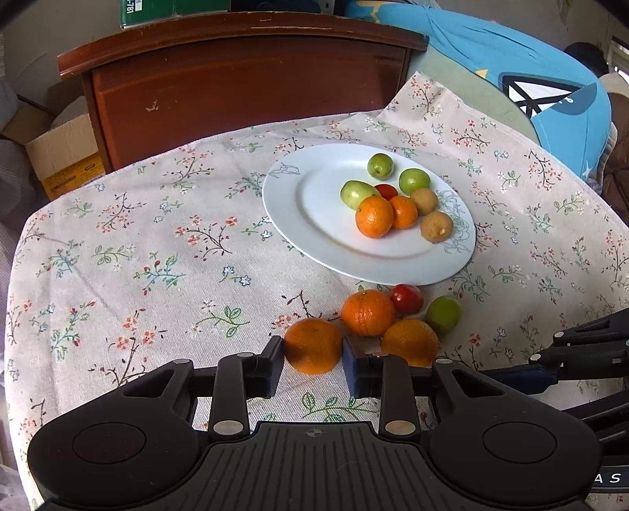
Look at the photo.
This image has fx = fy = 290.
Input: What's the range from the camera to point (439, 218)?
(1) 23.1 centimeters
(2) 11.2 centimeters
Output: 1
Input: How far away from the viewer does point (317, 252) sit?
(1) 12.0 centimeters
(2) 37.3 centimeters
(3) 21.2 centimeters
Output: 3
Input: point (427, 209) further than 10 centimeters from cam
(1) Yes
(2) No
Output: 1
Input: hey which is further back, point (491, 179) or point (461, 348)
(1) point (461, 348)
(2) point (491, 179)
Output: 2
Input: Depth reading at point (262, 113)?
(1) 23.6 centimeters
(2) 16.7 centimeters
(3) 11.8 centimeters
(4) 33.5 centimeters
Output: 4
